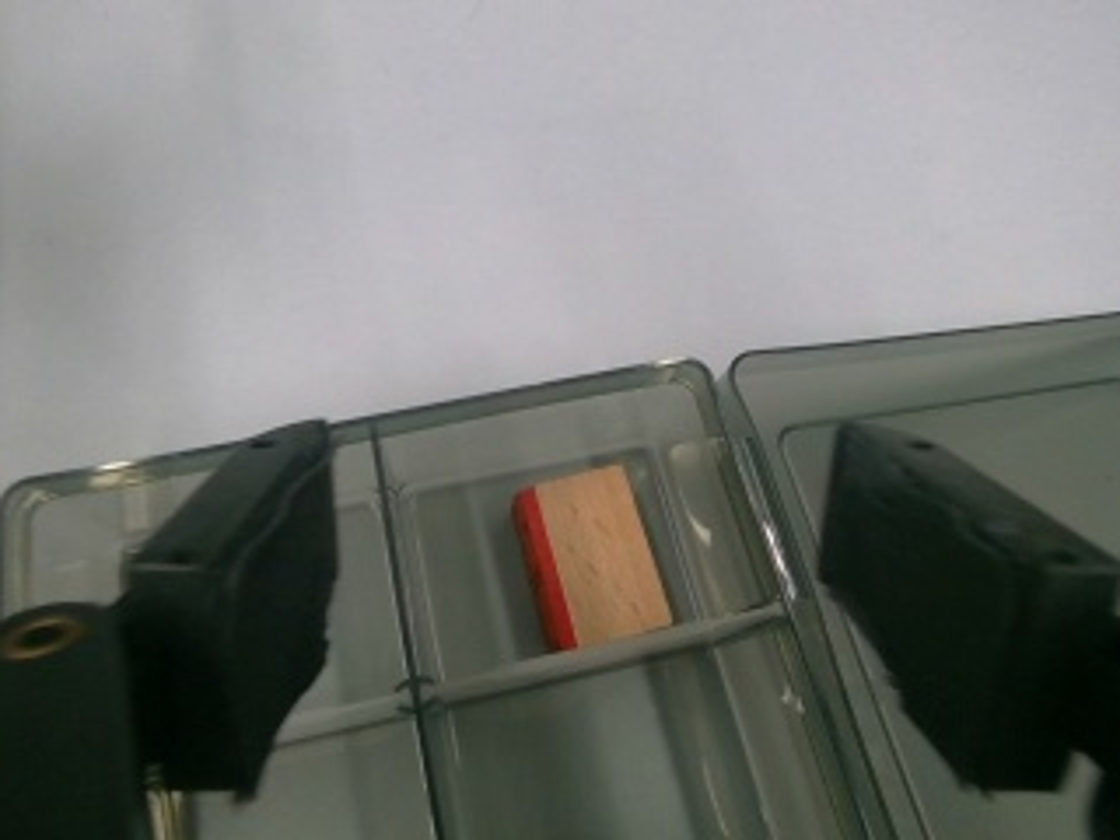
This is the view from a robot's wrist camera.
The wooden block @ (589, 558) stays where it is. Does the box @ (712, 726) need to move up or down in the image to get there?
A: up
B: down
A
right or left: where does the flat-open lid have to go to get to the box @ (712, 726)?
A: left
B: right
A
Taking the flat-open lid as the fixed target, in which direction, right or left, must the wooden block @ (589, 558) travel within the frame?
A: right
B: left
A
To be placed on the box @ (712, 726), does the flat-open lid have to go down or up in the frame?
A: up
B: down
B
